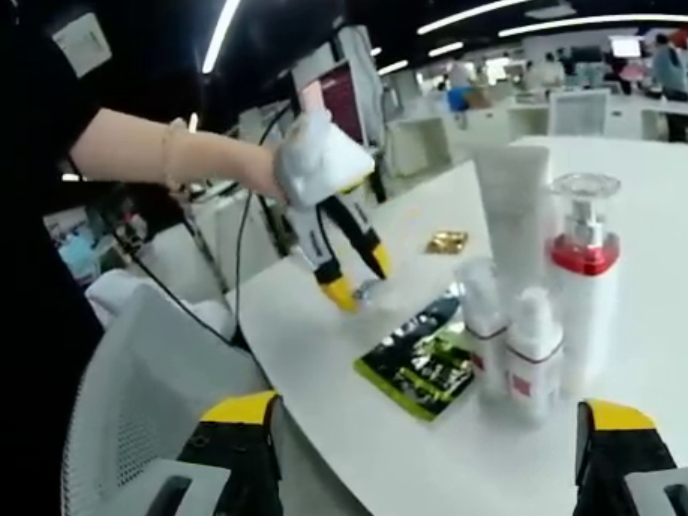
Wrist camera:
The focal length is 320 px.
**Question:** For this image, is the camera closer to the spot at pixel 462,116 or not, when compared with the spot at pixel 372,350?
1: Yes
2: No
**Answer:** 2

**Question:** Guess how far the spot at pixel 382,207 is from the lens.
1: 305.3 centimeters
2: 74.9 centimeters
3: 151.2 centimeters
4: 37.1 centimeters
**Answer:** 2

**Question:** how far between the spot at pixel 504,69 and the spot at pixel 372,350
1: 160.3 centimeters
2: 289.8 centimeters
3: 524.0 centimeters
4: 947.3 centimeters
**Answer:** 3

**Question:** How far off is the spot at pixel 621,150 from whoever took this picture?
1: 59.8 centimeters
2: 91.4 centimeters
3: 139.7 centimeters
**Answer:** 1

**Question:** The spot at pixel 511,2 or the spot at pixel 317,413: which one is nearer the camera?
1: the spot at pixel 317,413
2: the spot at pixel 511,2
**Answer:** 1

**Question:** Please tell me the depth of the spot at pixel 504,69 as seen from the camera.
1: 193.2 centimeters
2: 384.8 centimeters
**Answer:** 2

